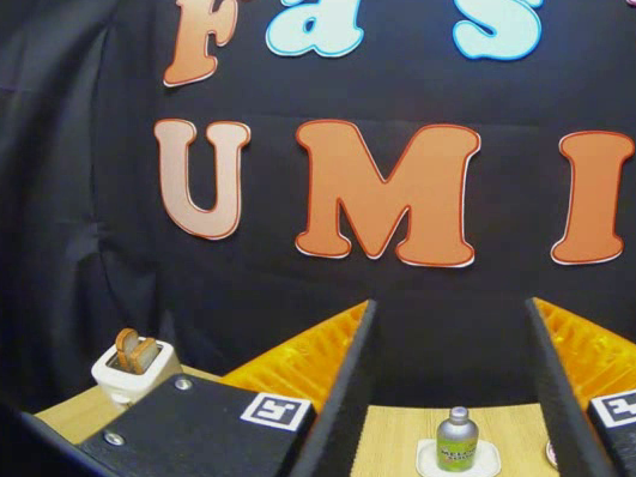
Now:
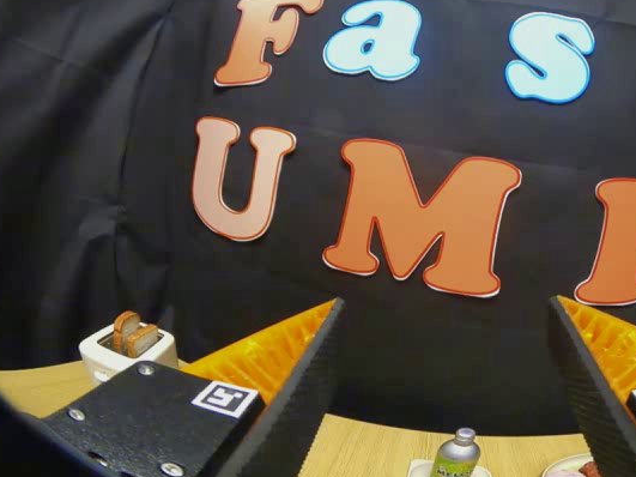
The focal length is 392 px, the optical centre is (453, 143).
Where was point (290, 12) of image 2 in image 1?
[228, 1]
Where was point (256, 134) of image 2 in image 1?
[212, 130]
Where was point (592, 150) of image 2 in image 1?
[551, 105]
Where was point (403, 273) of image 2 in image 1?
[375, 252]
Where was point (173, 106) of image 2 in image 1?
[128, 114]
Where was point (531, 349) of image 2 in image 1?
[517, 313]
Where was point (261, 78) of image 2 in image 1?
[208, 72]
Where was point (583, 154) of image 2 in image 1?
[543, 110]
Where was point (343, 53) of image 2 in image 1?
[285, 35]
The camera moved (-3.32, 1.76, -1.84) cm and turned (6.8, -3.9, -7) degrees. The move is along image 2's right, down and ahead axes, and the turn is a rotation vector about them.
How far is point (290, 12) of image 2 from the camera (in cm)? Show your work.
Same point in image 1: (228, 1)
Lens distortion: too large to triangulate
Estimated depth ≈ 84.2 cm
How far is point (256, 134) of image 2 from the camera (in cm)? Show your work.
Same point in image 1: (212, 130)
Lens distortion: too large to triangulate
Estimated depth ≈ 77.3 cm
